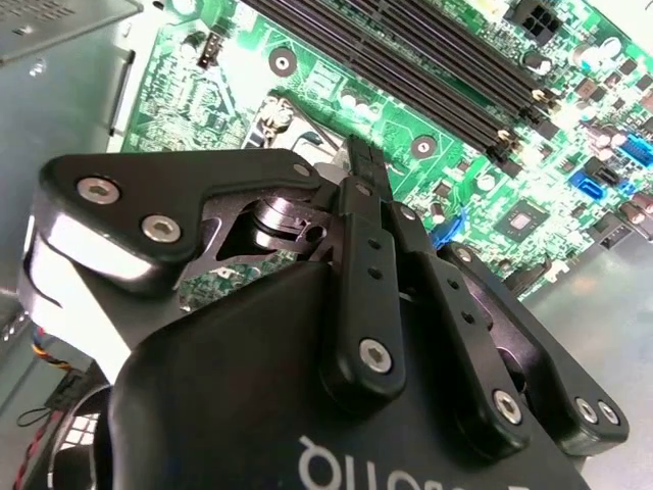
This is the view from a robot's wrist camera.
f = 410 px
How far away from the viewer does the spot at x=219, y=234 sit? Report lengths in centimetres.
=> 10.5 cm
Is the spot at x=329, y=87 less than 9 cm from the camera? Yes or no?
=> No
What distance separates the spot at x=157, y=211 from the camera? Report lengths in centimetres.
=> 7.9 cm
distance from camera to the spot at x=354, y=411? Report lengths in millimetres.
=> 67 mm
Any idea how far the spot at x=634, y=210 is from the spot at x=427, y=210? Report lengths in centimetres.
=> 10.5 cm
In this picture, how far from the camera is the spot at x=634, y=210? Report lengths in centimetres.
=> 20.4 cm
